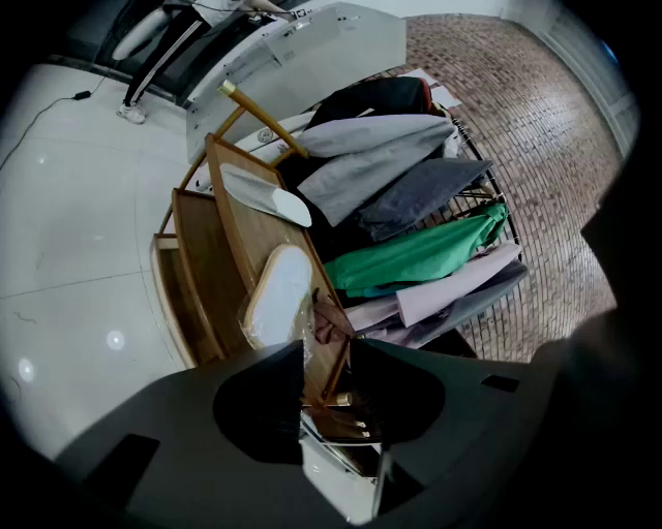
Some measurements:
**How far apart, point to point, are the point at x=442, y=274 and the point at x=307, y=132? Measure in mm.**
646

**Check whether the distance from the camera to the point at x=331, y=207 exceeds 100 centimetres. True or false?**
false

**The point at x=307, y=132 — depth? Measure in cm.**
46.0

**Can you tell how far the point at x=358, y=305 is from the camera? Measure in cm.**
61.3

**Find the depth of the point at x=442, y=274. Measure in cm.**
39.4

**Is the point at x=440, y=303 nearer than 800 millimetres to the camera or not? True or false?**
true

